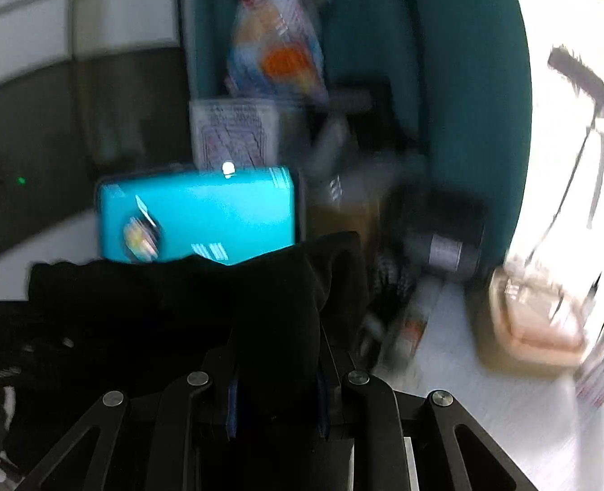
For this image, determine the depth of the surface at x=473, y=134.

257 millimeters

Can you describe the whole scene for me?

A gripper at the bottom of the view is close to a piece of black material, with a lit screen just behind it. Further back there are blurry odds and ends on a pale surface, in front of a dark teal backdrop. Bright light comes in on the right, near a tan container.

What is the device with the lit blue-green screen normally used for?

It is normally used for showing images and information on its screen.

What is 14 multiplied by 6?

14 multiplied by 6 is 84.

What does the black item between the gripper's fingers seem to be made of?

It seems to be made of soft fabric.

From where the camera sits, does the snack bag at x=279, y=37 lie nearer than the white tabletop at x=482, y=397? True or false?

False

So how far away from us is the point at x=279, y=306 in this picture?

104 millimeters

